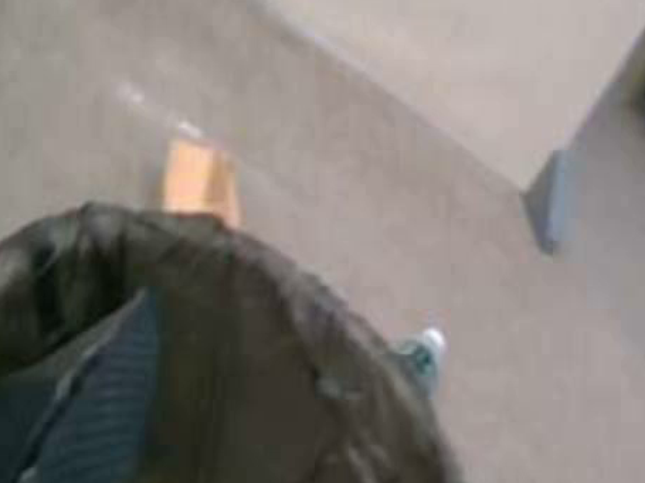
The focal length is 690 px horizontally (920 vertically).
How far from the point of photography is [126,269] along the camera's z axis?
358 millimetres

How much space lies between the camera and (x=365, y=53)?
141.3 centimetres

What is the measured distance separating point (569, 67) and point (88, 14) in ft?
3.08

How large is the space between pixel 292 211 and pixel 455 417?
31.0 cm

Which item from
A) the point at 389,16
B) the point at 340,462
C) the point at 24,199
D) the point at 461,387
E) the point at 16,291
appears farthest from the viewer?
the point at 389,16

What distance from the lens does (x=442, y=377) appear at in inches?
36.38

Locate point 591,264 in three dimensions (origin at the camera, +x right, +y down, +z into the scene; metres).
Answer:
(0.599, 0.038, 1.489)

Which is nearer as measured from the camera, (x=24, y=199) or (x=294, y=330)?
(x=294, y=330)

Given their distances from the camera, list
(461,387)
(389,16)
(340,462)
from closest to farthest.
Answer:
(340,462) → (461,387) → (389,16)

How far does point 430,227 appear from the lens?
1177 mm

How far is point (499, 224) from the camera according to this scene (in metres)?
1.34

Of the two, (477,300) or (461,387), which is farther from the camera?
(477,300)

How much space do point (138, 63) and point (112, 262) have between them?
0.71 m

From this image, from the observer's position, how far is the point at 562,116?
1.48 meters

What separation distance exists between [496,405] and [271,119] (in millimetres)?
483

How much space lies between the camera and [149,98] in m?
0.97

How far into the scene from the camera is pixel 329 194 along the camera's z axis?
106.4cm

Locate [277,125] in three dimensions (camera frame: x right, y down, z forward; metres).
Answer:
(-0.069, -0.137, 1.110)

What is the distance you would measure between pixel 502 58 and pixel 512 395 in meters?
0.63

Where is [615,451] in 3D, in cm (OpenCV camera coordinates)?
(46.8, 25.1, 105.5)

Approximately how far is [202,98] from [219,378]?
702 millimetres

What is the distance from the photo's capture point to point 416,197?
3.989 feet
